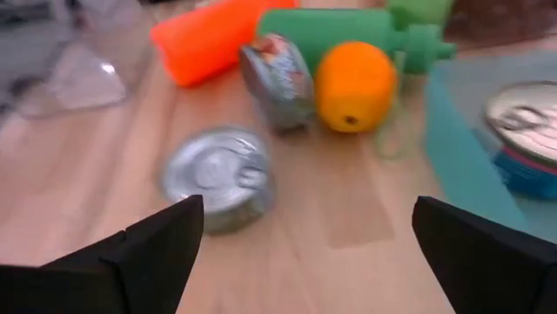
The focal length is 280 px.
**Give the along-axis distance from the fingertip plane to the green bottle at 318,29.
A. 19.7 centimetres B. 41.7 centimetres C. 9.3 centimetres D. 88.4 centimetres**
A

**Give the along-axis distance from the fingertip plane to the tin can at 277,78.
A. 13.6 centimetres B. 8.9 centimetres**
A

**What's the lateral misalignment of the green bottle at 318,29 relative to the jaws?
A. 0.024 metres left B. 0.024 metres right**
B

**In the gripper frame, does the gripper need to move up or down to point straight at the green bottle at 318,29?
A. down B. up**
B

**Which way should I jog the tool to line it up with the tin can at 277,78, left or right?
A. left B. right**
A

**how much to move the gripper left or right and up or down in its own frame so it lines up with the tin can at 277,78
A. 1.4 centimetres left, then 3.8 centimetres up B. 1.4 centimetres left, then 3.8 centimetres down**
A

